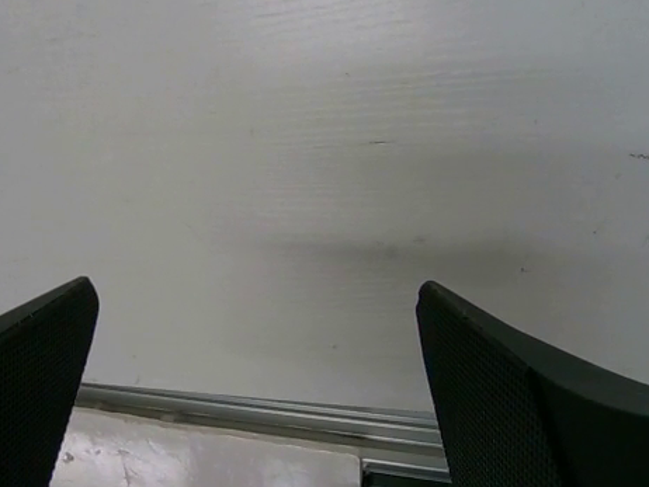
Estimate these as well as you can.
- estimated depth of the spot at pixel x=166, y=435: 365 mm
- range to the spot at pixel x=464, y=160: 255 mm
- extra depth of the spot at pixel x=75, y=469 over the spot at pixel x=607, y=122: 165 mm
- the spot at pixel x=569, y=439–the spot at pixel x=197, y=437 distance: 323 mm
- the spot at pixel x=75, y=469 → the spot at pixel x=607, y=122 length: 412 mm
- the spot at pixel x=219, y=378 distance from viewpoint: 340 mm
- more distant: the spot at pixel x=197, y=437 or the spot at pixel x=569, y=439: the spot at pixel x=197, y=437
